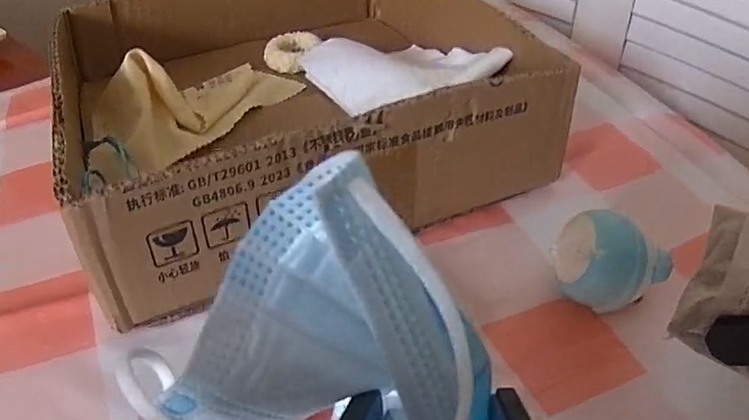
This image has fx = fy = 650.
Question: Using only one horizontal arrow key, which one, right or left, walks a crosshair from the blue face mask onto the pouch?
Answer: Right.

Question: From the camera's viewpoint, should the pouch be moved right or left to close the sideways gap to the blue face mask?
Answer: Left.

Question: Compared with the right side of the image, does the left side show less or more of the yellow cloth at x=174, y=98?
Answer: More.

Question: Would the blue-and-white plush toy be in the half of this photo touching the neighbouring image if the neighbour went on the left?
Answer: No.

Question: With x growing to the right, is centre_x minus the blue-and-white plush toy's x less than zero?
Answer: Yes.

